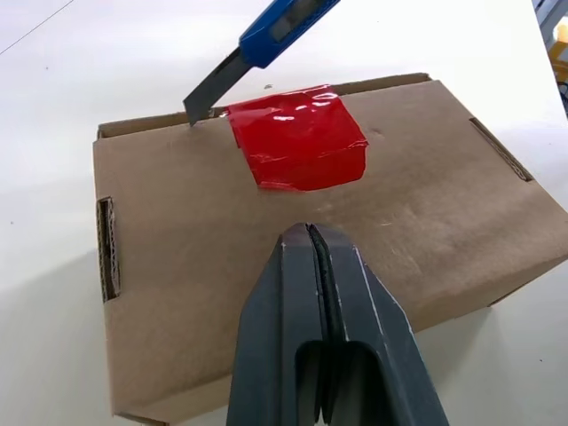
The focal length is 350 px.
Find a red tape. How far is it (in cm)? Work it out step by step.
Location: (300, 141)
Edge pixels: (244, 154), (357, 127)
Size in the image = √((357 - 244)² + (154 - 127)²) = 116 px
Actual size ≈ 4.5 cm
Depth = focal length · actual size / size in the image = 350 · 4.5 / 116 = 13.6 cm
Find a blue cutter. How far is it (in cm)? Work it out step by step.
Location: (287, 18)
Edge pixels: (241, 36), (266, 65)
Size in the image = √((266 - 241)² + (65 - 36)²) = 38 px
Actual size ≈ 1.2 cm
Depth = focal length · actual size / size in the image = 350 · 1.2 / 38 = 11.1 cm
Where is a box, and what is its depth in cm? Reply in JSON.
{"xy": [448, 219], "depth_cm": 11.5}
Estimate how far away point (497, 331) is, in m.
0.16
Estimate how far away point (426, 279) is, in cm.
10.2
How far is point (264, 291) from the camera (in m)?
0.07
